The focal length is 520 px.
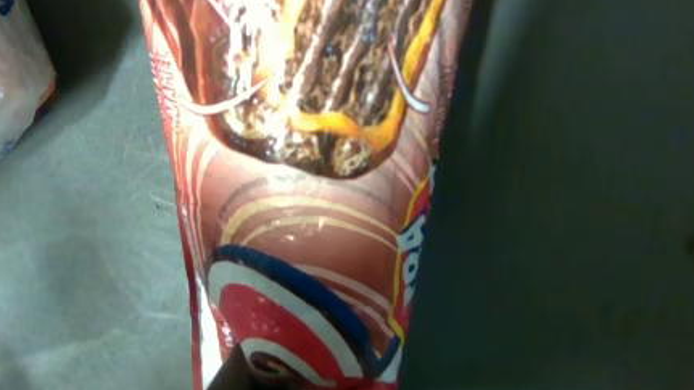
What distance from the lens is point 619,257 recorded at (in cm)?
9.2

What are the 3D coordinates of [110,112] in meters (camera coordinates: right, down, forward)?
(-0.041, -0.014, 0.085)

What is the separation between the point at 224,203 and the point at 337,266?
0.02 m

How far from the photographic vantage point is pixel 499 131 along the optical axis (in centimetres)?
8.6

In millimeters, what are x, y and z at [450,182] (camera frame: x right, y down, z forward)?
(17, -2, 89)

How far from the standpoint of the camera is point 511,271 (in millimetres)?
93

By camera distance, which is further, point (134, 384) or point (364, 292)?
point (134, 384)

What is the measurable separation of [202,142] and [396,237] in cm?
2.7

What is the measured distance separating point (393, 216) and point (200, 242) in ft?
0.09

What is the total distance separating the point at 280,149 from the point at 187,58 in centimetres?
1.5

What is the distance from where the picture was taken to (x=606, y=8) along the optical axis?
0.08 m

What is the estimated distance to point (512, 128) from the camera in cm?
8.6

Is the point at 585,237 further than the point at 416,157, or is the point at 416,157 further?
the point at 585,237

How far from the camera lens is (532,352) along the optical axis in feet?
0.32

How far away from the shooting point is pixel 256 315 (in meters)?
0.07

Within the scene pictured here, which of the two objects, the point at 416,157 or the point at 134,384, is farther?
the point at 134,384

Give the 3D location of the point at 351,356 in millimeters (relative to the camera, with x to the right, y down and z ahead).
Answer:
(0, 21, 70)

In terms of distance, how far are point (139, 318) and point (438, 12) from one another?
0.254 ft

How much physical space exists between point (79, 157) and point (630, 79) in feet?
0.30

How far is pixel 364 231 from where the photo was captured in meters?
0.07

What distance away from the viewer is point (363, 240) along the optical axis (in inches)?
2.58
